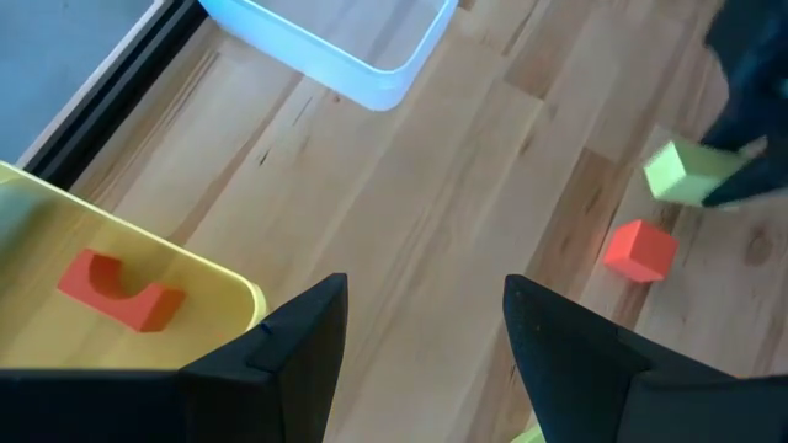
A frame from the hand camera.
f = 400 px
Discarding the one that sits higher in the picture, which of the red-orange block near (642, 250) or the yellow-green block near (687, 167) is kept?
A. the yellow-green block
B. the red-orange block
B. the red-orange block
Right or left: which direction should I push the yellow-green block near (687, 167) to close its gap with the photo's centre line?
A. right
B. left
B. left
